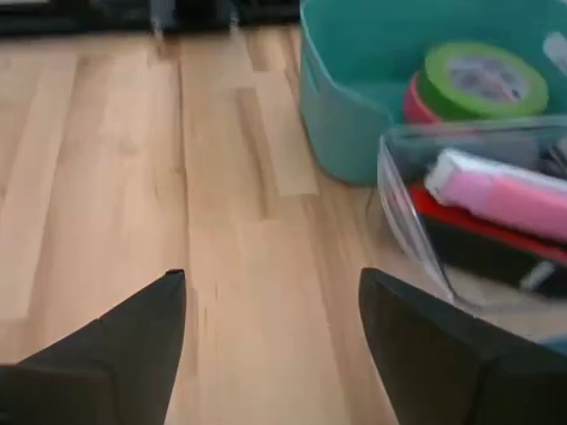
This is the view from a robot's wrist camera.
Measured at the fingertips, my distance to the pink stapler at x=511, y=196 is 282 mm.
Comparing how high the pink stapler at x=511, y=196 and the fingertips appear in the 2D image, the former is higher.
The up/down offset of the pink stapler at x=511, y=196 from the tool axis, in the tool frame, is 33 mm down.
